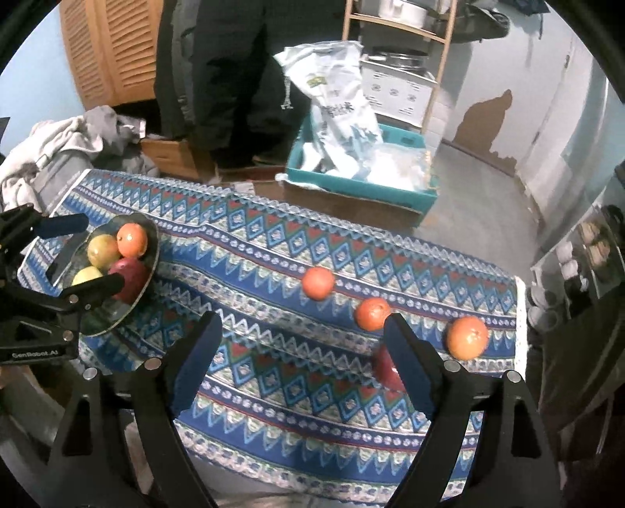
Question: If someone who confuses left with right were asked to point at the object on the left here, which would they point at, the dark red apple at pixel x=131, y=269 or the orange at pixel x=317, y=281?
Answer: the orange

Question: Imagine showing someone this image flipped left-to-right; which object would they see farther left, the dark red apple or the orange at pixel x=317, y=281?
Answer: the orange

